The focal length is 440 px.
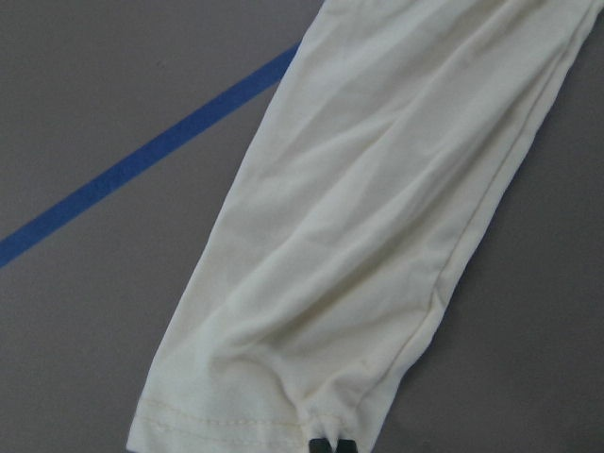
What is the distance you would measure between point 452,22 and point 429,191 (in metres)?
0.078

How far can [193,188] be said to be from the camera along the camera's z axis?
188 mm

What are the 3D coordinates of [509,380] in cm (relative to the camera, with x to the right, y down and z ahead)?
(8.1, 5.9, 17.1)

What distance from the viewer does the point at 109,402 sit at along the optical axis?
0.174m

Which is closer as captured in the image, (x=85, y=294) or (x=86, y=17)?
(x=85, y=294)

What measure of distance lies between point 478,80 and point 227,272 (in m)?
0.133

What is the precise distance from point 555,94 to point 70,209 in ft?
0.698

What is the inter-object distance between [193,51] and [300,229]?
96mm

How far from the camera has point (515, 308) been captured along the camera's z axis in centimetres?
17.6

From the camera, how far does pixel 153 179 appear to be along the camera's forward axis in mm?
189

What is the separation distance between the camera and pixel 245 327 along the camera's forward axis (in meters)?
0.169

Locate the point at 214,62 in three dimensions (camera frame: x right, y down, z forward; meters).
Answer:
(-0.039, -0.075, 0.197)

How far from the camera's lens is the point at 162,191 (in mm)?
188

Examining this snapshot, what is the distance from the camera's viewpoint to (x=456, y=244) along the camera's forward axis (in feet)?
0.577

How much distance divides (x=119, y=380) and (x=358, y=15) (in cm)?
18.5

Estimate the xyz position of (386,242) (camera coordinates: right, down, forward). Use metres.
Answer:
(0.034, 0.005, 0.177)

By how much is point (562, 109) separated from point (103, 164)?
20.0 cm

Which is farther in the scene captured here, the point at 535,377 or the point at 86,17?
the point at 86,17

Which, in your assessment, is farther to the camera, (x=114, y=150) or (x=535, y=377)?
(x=114, y=150)

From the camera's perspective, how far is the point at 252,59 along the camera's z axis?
0.197m

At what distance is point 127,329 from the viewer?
7.04 inches
